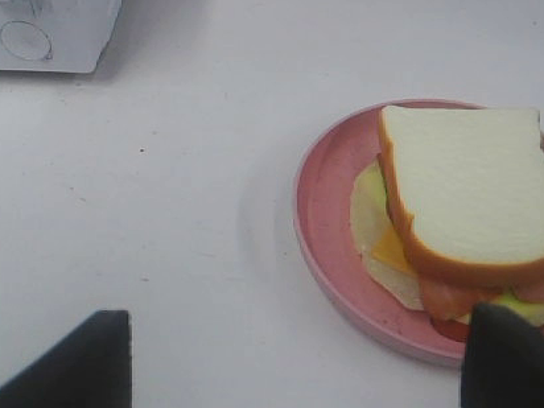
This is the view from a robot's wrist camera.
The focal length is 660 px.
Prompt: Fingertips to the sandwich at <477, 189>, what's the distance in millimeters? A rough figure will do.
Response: Distance is 302 mm.

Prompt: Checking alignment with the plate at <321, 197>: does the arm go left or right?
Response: Looks like right.

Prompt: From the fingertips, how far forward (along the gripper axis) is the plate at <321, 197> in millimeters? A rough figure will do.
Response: Close to 315 mm.

